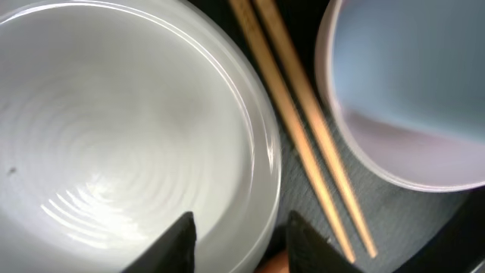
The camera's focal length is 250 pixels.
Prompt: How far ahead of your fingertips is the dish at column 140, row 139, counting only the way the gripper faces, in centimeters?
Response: 5 centimeters

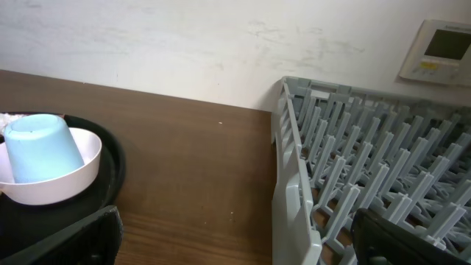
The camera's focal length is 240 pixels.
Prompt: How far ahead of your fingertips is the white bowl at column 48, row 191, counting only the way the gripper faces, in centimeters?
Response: 14 centimeters

